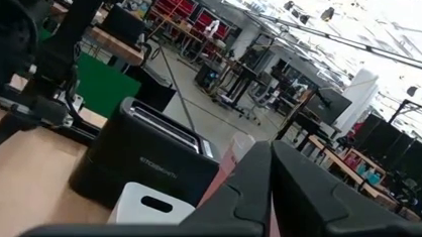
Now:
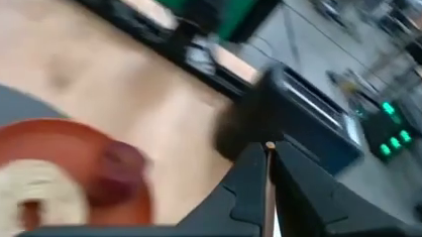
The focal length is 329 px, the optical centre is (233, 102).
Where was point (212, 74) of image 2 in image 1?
[69, 125]
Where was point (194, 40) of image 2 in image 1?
[50, 95]
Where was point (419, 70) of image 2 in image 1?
[312, 138]
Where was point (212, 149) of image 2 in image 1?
[68, 189]
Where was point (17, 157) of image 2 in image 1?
out of view
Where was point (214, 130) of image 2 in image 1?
[72, 173]
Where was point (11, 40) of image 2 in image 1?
out of view
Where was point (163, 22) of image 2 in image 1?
[19, 86]
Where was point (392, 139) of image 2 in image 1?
hidden
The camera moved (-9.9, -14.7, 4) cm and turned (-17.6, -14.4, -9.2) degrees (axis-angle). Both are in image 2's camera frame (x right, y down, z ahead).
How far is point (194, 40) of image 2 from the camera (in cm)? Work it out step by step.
Match in image 1: (50, 95)
Lens distortion: small
Without the rotation = (50, 95) rotated by (17.6, 14.4, 9.2) degrees = (150, -27)
Disparity in y = -27 - 40 = -67 px
Pixels from centre = -27 - 102 = -129 px
Depth = (focal length * move down - pixels from centre * move ahead) / disparity = (329 * (-14.7) - (-129) * 4) / (-67) = (-4836.3 - (-516)) / (-67) = -4320.3 / (-67) = 64.5 cm
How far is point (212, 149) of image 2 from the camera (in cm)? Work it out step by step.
Match in image 1: (68, 189)
Lens distortion: small
Without the rotation = (68, 189) rotated by (17.6, 14.4, 9.2) degrees = (161, 65)
Disparity in y = 65 - 149 = -84 px
Pixels from centre = 65 - 102 = -37 px
Depth = (focal length * move down - pixels from centre * move ahead) / disparity = (329 * (-14.7) - (-37) * 4) / (-84) = (-4836.3 - (-148)) / (-84) = -4688.3 / (-84) = 55.8 cm
